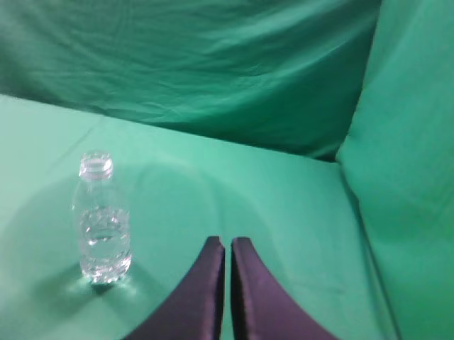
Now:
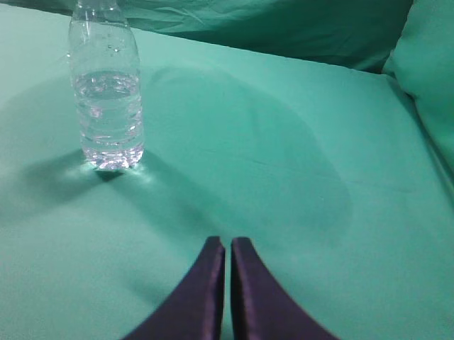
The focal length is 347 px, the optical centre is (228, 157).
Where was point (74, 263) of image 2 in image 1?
out of view
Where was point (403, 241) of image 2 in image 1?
out of view
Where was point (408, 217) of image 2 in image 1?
[339, 318]
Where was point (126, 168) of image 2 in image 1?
[116, 280]
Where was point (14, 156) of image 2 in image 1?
[23, 272]
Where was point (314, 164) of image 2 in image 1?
[269, 267]
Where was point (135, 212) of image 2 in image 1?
[123, 326]
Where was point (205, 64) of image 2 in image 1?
[183, 159]
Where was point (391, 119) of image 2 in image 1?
[335, 215]
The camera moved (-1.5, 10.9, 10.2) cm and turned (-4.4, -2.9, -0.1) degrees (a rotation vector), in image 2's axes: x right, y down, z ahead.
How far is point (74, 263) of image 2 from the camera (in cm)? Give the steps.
In image 1: out of view, so can't triangulate
Depth: about 26.4 cm
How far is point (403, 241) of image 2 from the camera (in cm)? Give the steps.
In image 1: out of view, so can't triangulate
Depth: about 31.5 cm
